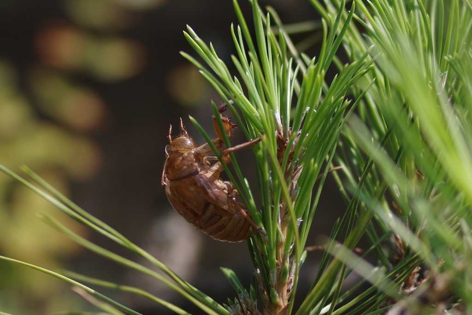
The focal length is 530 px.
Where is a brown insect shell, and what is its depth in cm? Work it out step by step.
Pixel: (202, 191)
Endpoints: (170, 141), (235, 240)
Apparent size = √((235 − 170)² + (240 − 141)²) = 118 px
True size ≈ 2.5 cm
Depth = focal length × true size / apparent size = 530 × 2.5 / 118 = 11.2 cm
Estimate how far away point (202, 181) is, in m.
0.111
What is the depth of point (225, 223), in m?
0.103
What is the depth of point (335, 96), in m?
0.079
